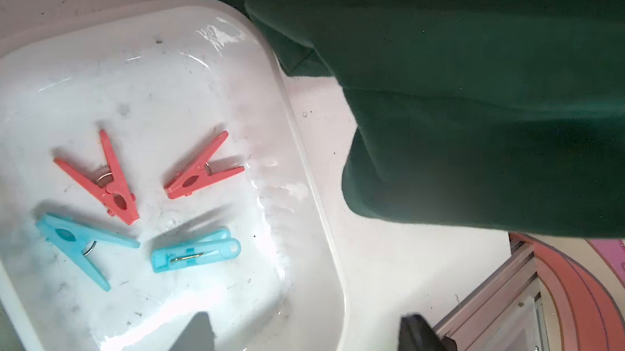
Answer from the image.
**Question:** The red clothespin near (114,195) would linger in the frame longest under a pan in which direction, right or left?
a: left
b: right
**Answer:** a

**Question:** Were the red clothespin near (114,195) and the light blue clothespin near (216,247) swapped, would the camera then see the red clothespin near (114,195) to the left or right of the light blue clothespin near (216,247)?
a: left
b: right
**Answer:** b

